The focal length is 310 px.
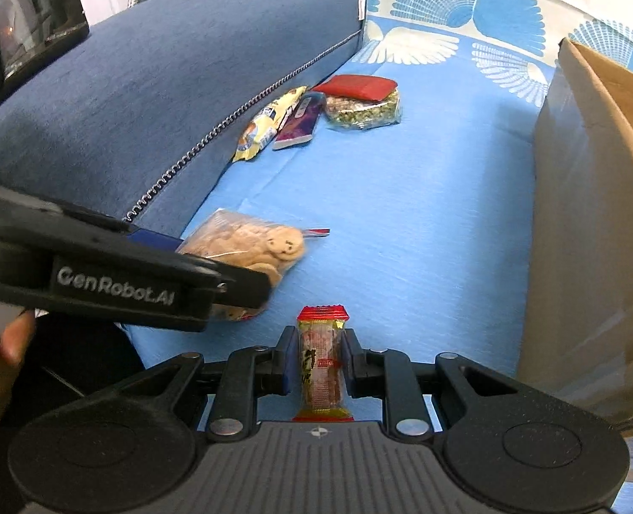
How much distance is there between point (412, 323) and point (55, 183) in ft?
0.775

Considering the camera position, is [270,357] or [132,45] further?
[132,45]

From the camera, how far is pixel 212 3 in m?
0.212

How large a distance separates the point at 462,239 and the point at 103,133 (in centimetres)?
26.0

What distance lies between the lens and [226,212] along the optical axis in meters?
0.183

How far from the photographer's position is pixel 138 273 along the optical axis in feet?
0.278

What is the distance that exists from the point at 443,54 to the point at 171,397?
1.879ft

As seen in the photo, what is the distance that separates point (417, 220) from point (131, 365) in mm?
227

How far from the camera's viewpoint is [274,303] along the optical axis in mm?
195

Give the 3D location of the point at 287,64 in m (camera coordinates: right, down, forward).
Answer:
(-0.034, -0.222, 0.315)

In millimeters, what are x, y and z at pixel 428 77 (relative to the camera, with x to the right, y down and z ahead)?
(158, -254, 374)

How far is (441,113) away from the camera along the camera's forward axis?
0.314 metres

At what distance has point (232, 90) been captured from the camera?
258 mm

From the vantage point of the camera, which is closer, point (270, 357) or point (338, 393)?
point (270, 357)

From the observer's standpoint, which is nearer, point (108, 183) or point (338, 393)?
point (338, 393)

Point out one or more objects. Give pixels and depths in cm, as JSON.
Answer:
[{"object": "wrapped bar", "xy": [322, 367], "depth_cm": 12.8}]

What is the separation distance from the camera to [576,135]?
144 millimetres

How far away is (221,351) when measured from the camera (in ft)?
0.589
